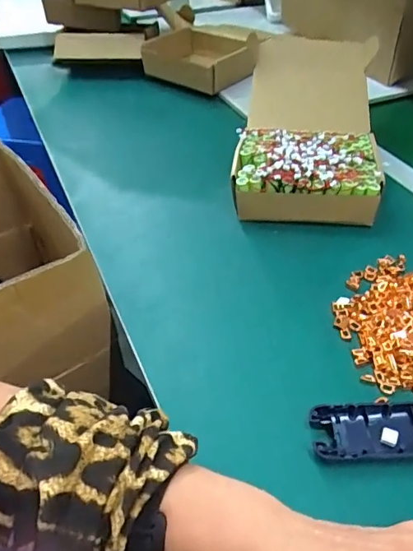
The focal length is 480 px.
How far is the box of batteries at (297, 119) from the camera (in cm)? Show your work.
Edge pixels: (299, 36), (299, 221)
Physical size ≈ 25.2 cm
Size in the image = 221 − 36 = 185 px
Distance from the camera = focal length × physical size ÷ size in the image = 480 × 25.2 ÷ 185 = 65.4 cm
